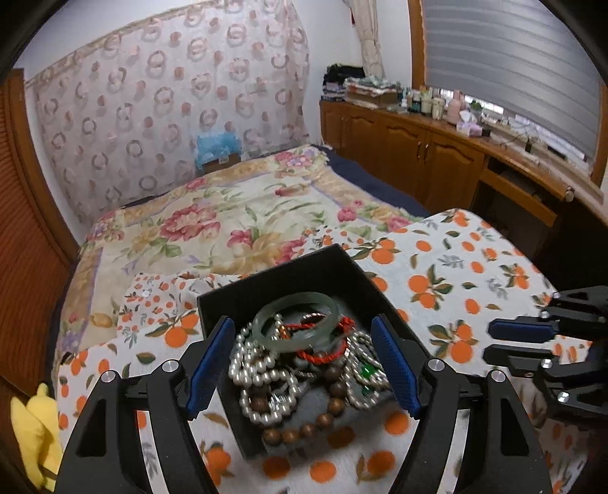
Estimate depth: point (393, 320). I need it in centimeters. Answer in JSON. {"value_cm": 15.2}
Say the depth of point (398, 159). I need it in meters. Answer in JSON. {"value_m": 1.351}
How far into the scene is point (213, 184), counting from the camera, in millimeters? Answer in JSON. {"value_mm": 1078}
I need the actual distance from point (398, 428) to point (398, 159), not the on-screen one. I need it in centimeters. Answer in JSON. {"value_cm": 155.0}
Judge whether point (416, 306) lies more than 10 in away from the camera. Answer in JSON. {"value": false}
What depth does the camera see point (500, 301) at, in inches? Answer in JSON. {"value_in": 7.9}
